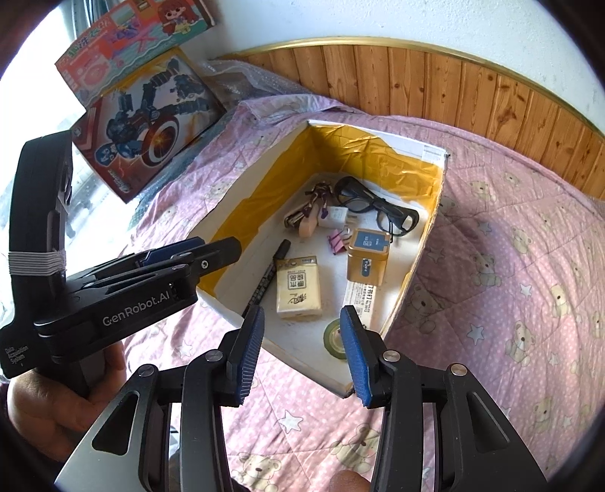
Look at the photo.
**For this image, determine the depth of the spot at pixel (x=182, y=85).**
20.7 in

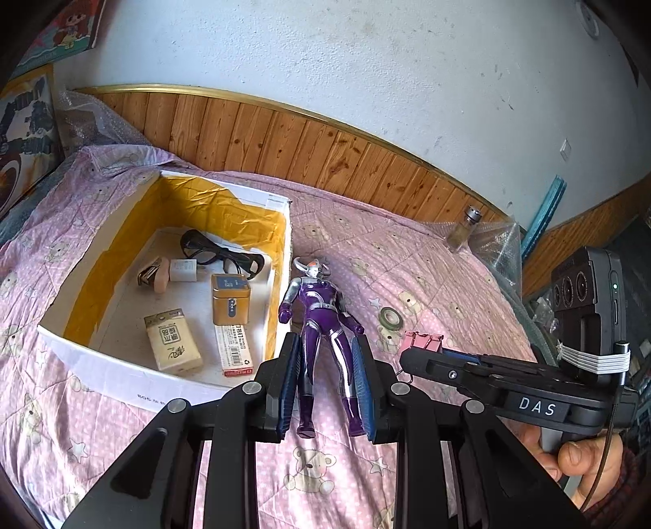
**For this image, determine the depth of the spot at pixel (x=266, y=204).**
14.8 in

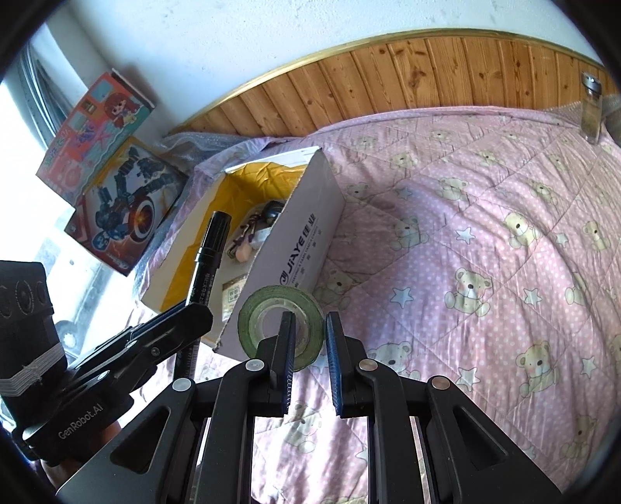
**For this image, determine the depth of the spot at pixel (x=110, y=302).**
26.3 in

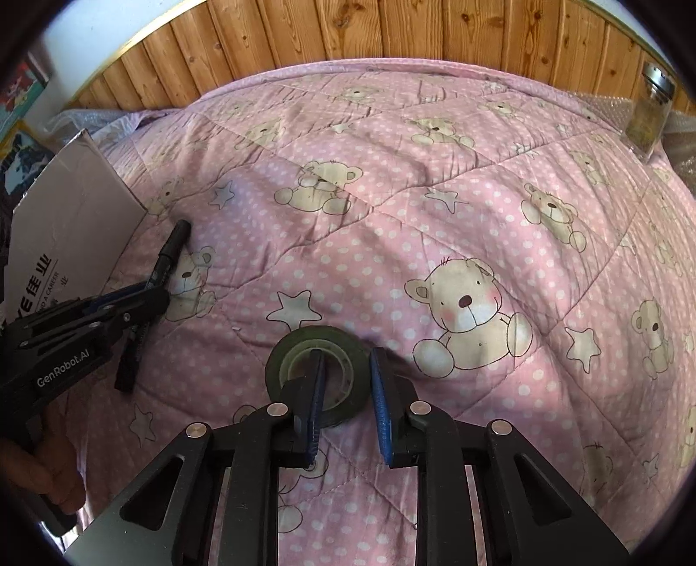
**For this image, determine the depth of the spot at pixel (x=322, y=261).**
5.9 in

